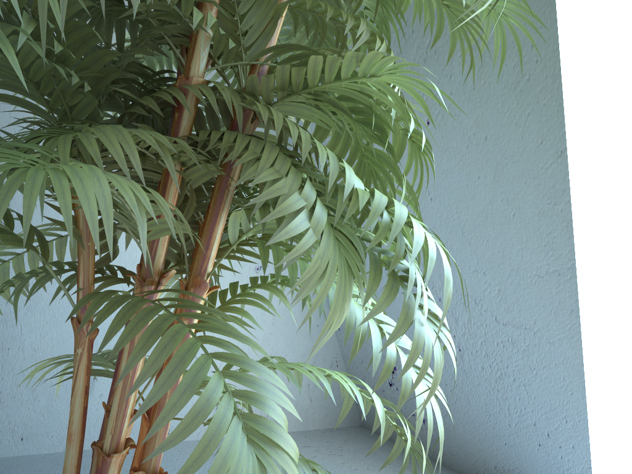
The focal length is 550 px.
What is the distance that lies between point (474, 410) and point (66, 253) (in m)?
1.55

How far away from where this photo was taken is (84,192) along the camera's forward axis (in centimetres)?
40

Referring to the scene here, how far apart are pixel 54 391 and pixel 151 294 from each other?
4.25 feet

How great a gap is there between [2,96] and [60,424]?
1.42 meters

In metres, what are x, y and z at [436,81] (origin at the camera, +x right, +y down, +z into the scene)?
(0.34, -0.44, 1.56)

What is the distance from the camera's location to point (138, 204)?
0.47 m

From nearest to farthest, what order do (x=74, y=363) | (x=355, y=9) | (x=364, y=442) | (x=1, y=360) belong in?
1. (x=74, y=363)
2. (x=355, y=9)
3. (x=1, y=360)
4. (x=364, y=442)

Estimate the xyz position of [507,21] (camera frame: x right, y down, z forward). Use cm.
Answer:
(33, -38, 96)

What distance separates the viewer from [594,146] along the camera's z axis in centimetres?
151

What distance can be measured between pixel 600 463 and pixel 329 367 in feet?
3.73

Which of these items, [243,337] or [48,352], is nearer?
[243,337]

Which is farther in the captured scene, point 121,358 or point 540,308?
point 540,308

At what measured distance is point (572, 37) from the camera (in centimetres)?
133

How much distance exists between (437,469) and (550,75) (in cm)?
170

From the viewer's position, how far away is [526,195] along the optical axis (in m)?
1.52

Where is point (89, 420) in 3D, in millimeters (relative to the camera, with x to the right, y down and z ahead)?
(-731, 593, 1769)

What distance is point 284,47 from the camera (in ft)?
2.23

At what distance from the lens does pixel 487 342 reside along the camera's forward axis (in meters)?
1.88

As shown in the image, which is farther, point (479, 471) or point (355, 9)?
point (479, 471)

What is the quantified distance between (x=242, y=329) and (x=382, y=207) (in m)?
1.70

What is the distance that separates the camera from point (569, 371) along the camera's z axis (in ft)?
5.55

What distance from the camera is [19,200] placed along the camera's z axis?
1.55 m

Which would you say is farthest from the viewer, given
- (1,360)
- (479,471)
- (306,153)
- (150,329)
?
(479,471)
